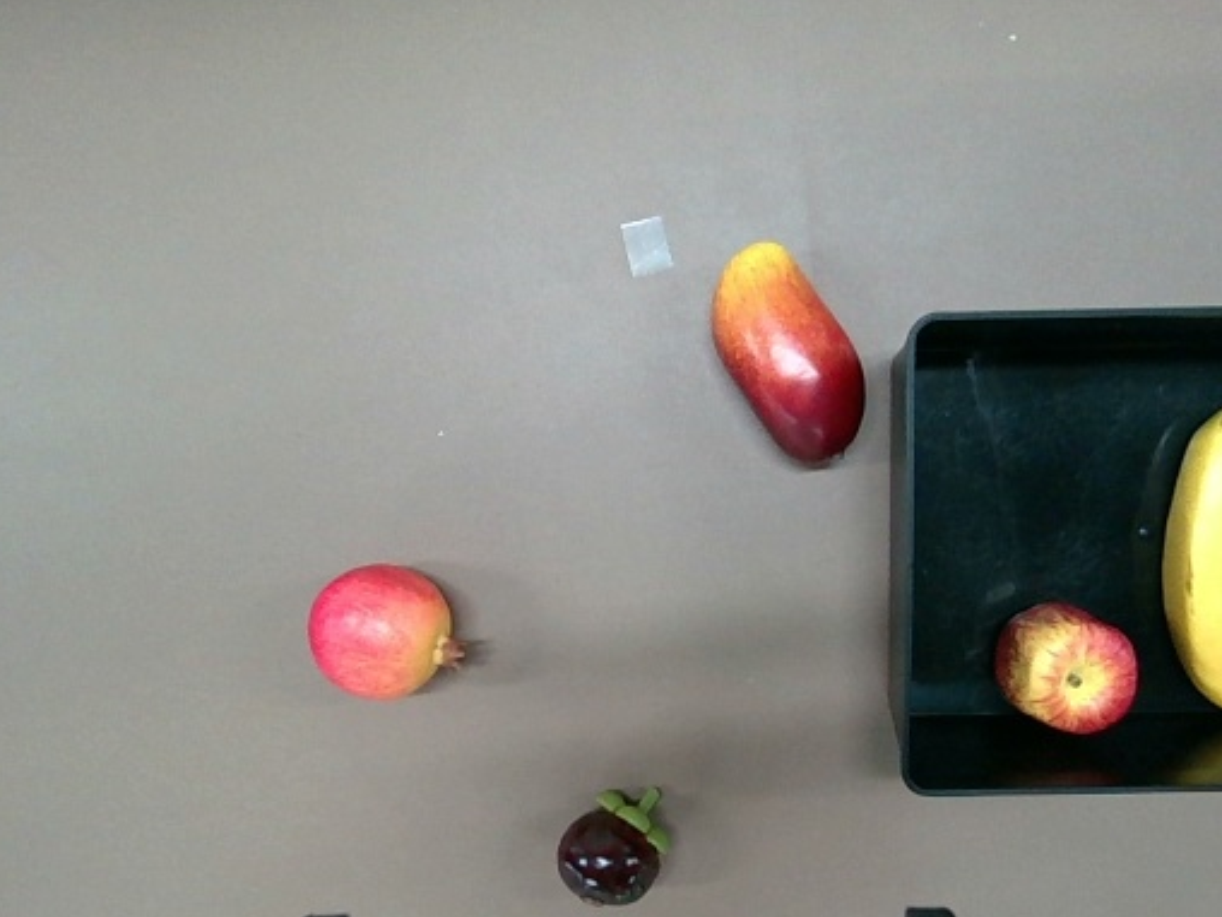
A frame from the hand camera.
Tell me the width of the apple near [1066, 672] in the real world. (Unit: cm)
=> 7.5 cm
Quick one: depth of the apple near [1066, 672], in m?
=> 0.502 m
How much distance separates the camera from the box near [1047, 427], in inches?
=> 21.3 in
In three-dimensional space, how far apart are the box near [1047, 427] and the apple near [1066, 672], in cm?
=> 14.4 cm
